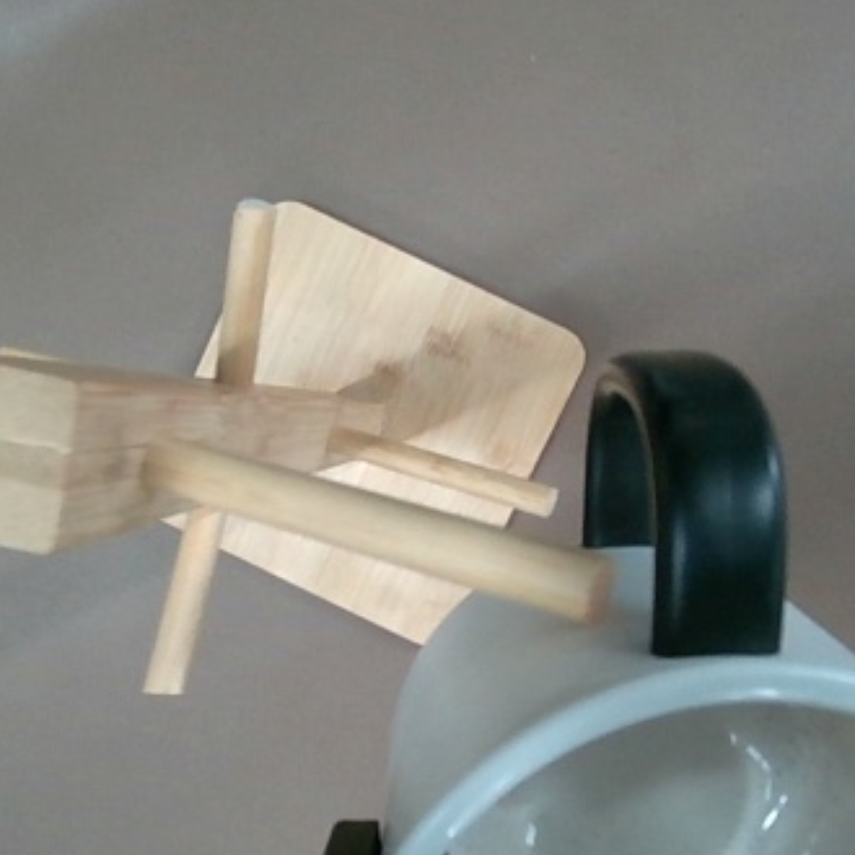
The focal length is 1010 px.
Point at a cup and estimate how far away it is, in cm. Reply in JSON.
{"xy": [685, 783], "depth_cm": 18.6}
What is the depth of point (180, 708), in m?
0.498
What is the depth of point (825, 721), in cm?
17.1
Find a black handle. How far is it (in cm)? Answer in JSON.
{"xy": [685, 483], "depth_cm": 11.7}
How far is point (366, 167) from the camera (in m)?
0.459
